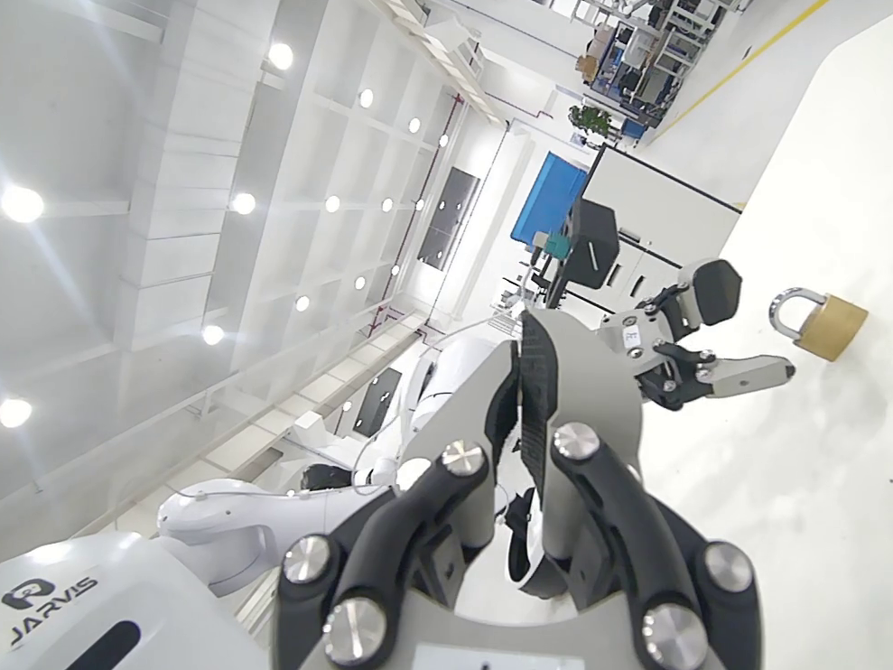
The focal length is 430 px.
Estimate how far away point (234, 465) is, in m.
4.625
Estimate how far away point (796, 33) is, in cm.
270.2
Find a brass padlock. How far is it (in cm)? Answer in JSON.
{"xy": [829, 330], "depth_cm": 31.3}
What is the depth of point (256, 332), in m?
4.550
